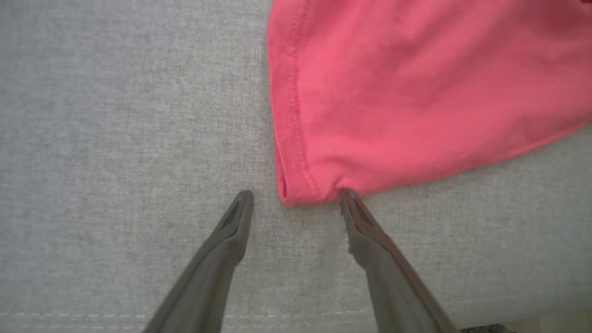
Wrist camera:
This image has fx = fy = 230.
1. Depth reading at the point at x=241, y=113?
Its depth is about 10.4 centimeters.
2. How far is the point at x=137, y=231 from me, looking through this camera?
Somewhere near 9.3 centimeters.
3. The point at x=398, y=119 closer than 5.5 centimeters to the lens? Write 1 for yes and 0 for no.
0
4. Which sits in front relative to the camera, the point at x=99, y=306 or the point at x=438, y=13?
Looks like the point at x=99, y=306.
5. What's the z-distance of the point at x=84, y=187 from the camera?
Somewhere near 9.0 centimeters.
